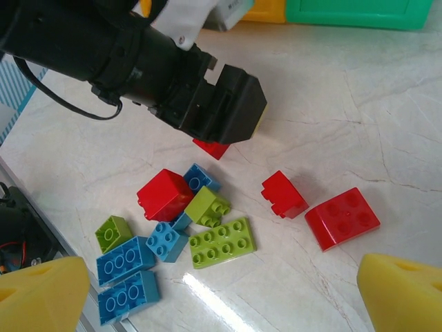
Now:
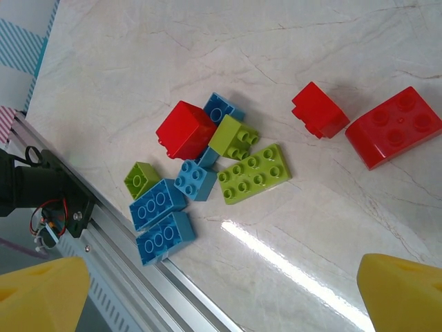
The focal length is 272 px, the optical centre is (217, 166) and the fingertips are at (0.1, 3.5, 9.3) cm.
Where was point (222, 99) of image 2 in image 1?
[201, 171]
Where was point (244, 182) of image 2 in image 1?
[213, 250]
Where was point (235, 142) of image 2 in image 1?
[209, 212]
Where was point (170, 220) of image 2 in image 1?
[137, 279]
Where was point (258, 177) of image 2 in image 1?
[226, 247]
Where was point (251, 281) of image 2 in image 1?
out of view
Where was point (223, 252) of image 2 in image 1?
[185, 317]
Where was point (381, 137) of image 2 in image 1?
[333, 226]
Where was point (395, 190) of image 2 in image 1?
[343, 273]
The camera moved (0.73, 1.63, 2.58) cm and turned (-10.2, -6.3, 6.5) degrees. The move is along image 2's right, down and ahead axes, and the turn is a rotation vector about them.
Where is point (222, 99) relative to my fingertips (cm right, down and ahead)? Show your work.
In image 1: (201, 171)
Lens distortion: small
Corrected for the turn = (201, 171) rotated by (10.2, 6.3, -6.5) degrees = (229, 122)
Shift in y = 122 - 99 = 23 px
Pixels from centre = 122 - 166 = -44 px
Depth = (focal length * move down - pixels from centre * move ahead) / shift = (272 * 1.63 - (-44) * 2.58) / 23 = (443.36 - (-113.52)) / 23 = 556.88 / 23 = 24.2 cm
Right of the camera = (x - centre x) * depth / focal length = (222 - 217) * 24.2 / 272 = 0.4 cm
Down from the camera = (y - centre y) * depth / focal length = (99 - 166) * 24.2 / 272 = -6.0 cm
From the fingertips = (right, down, depth) - fingertips = (0.4, -6.0, 24.2) - (0.1, 3.5, 9.3) = (0.3, -9.5, 14.9) cm
Is that point where the fingertips would close? no
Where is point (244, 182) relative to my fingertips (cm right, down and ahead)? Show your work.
In image 1: (213, 250)
Lens distortion: small
Corrected for the turn = (213, 250) rotated by (10.2, 6.3, -6.5) degrees = (249, 198)
Shift in y = 198 - 182 = 16 px
Pixels from centre = 198 - 166 = 32 px
Depth = (focal length * move down - pixels from centre * move ahead) / shift = (272 * 1.63 - 32 * 2.58) / 16 = (443.36 - 82.56) / 16 = 360.8 / 16 = 22.6 cm
Right of the camera = (x - centre x) * depth / focal length = (244 - 217) * 22.6 / 272 = 2.2 cm
Down from the camera = (y - centre y) * depth / focal length = (182 - 166) * 22.6 / 272 = 1.3 cm
From the fingertips = (right, down, depth) - fingertips = (2.2, 1.3, 22.6) - (0.1, 3.5, 9.3) = (2.1, -2.2, 13.3) cm
Is that point where the fingertips would close? no
